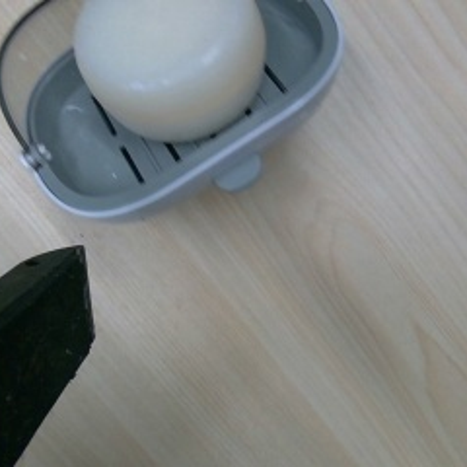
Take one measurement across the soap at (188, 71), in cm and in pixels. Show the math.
Actual size ≈ 6.3 cm
Endpoints: (80, 71), (261, 71)
Size in pixels = 261 - 80 = 181 px
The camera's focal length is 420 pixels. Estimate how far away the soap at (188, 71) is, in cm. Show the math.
Distance from the camera = focal length · actual size / size in pixels = 420 · 6.3 / 181 = 14.6 cm
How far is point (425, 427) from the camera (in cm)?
22.6
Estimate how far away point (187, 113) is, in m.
0.15
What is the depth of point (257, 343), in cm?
21.5
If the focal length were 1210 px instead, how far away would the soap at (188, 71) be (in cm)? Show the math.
Distance from the camera = focal length · actual size / size in pixels = 1210 · 6.3 / 181 = 42.1 cm
